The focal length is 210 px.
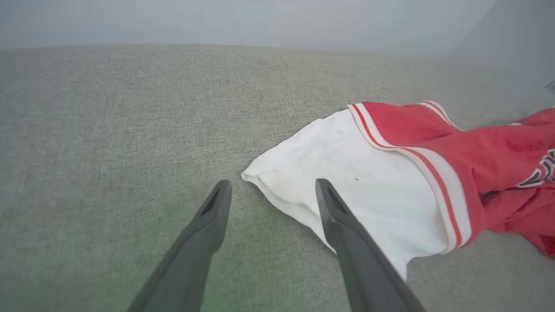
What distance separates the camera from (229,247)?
5.22 inches

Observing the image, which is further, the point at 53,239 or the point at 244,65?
the point at 244,65

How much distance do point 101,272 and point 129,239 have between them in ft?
0.069

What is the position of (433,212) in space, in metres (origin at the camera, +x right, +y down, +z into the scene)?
(0.102, 0.041, 0.136)

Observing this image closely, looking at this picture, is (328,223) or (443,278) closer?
(328,223)

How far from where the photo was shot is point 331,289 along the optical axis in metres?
0.130

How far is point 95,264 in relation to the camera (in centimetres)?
11.7

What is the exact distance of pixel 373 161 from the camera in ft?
0.532

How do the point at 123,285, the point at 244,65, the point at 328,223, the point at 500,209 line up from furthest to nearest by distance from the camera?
the point at 244,65, the point at 500,209, the point at 123,285, the point at 328,223

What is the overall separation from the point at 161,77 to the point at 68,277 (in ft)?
0.576

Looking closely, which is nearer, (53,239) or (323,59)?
(53,239)

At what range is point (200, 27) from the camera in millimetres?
358

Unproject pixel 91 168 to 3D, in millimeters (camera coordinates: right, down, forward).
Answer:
(-131, 13, 148)

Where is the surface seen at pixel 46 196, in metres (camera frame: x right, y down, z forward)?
(-0.150, 0.031, 0.132)

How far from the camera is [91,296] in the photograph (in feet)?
0.357

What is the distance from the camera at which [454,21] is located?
45.7cm

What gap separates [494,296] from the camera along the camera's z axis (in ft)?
0.489

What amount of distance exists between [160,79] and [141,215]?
0.139 meters

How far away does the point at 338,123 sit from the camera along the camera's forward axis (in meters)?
0.196

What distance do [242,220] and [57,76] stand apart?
0.749 ft

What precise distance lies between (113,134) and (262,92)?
5.37 inches

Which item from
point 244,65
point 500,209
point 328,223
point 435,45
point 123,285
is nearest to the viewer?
point 328,223

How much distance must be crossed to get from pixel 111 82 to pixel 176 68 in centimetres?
6.1
